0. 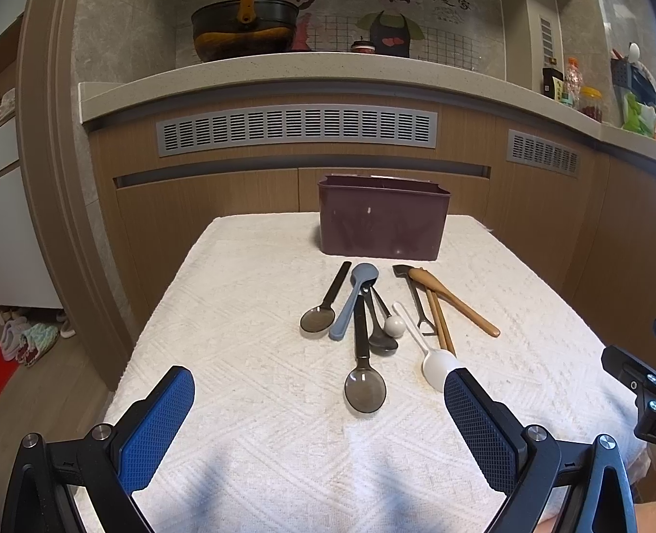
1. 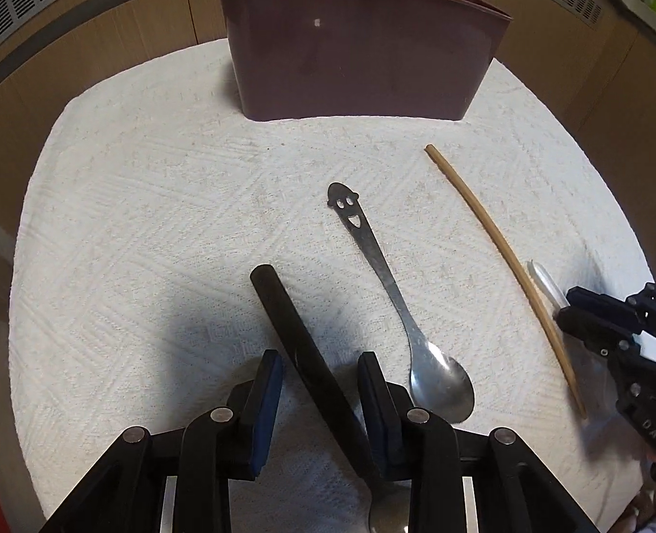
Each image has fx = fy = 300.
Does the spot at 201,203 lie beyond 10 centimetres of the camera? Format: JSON {"result": true}
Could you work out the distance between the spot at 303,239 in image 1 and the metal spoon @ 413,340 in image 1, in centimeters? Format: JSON {"result_cm": 7.3}
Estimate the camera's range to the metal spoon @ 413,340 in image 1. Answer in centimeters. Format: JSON {"result_cm": 13.2}
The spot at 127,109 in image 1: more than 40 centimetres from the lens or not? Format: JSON {"result": false}
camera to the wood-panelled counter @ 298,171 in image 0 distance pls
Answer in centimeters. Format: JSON {"result_cm": 59.0}
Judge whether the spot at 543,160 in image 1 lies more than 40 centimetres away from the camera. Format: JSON {"result": false}
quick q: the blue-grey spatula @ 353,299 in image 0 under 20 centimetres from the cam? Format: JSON {"result": false}
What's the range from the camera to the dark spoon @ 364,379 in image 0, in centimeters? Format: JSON {"result_cm": 22.7}
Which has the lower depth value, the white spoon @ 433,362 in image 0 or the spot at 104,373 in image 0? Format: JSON {"result": "white spoon @ 433,362 in image 0"}
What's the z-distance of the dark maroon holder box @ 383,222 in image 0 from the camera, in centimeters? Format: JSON {"result_cm": 40.7}
